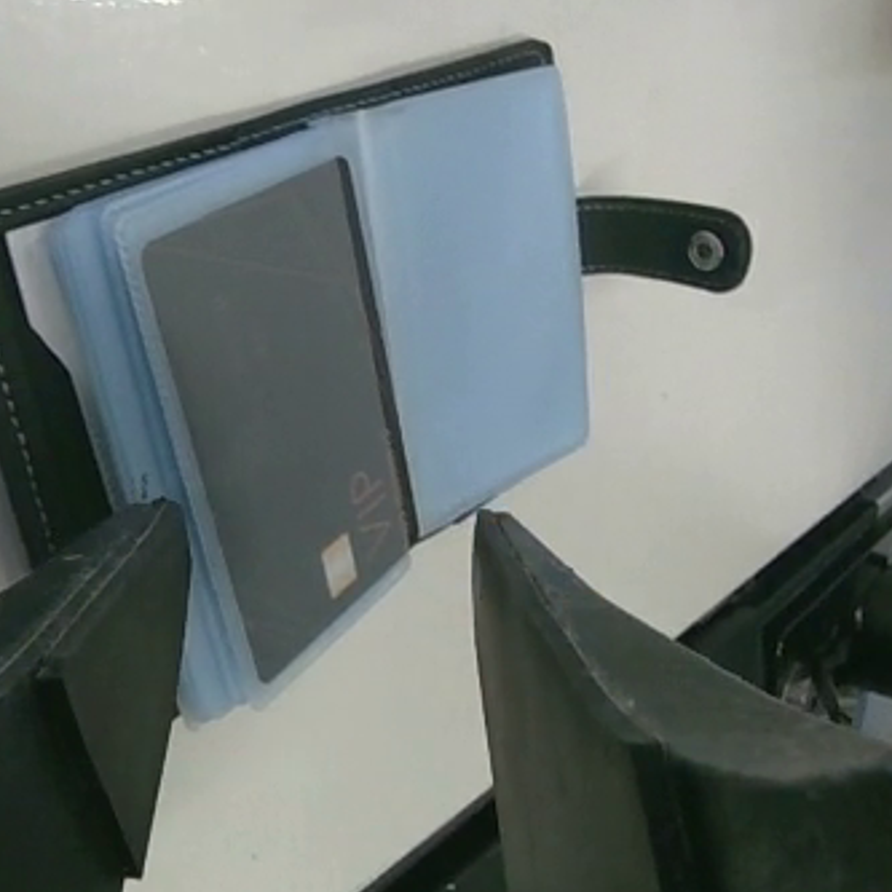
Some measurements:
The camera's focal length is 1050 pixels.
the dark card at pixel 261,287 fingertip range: 5.1 cm
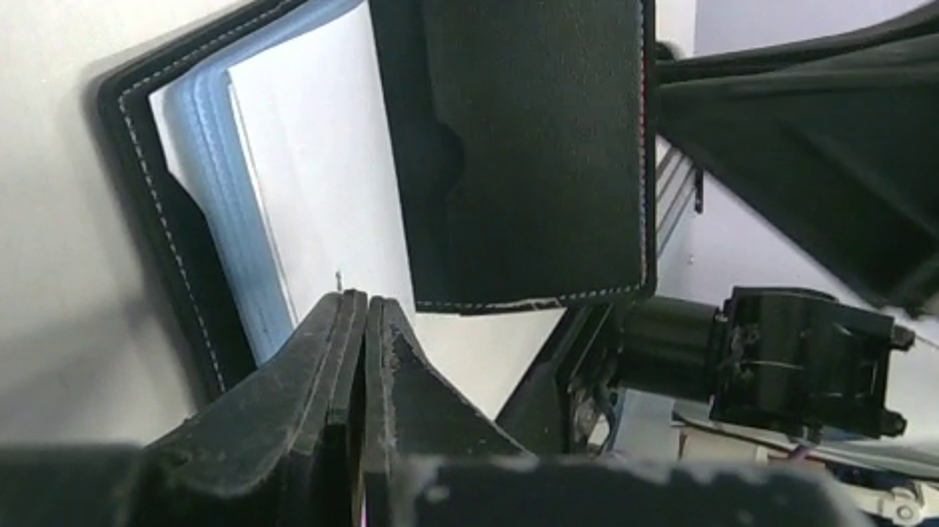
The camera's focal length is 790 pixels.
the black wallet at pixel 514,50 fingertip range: 8.2 cm
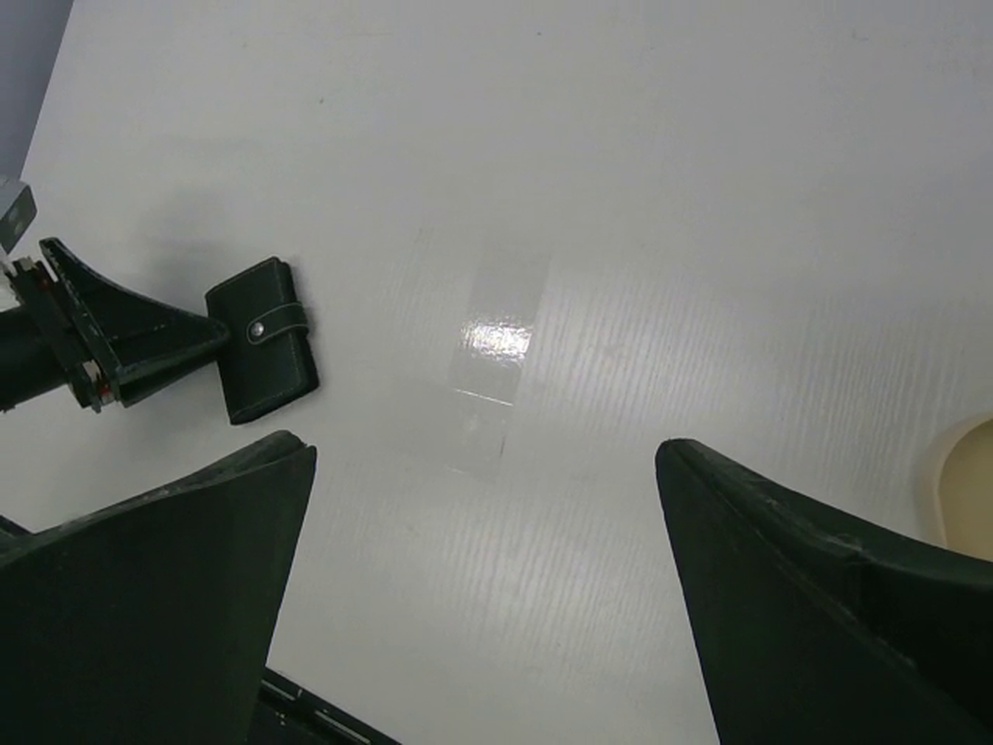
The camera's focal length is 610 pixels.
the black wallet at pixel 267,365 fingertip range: 30.6 cm
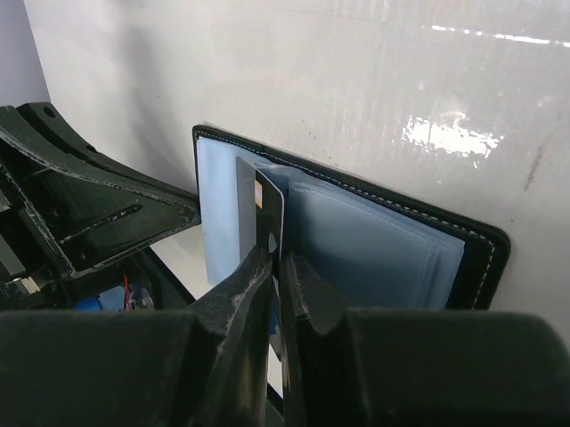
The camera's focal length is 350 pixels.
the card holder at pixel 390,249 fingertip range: 5.0 cm
